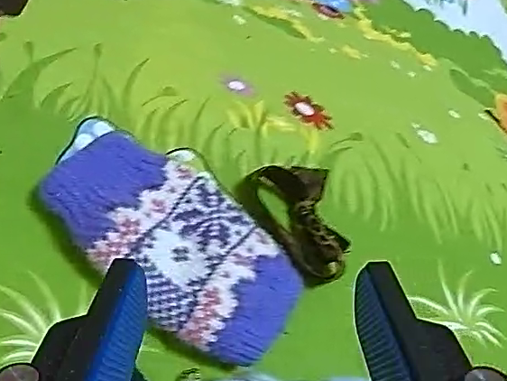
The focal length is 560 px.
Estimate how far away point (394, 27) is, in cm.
60.3
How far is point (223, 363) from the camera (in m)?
0.249
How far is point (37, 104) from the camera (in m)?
0.303
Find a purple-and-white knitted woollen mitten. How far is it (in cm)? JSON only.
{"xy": [224, 286], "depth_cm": 24.3}
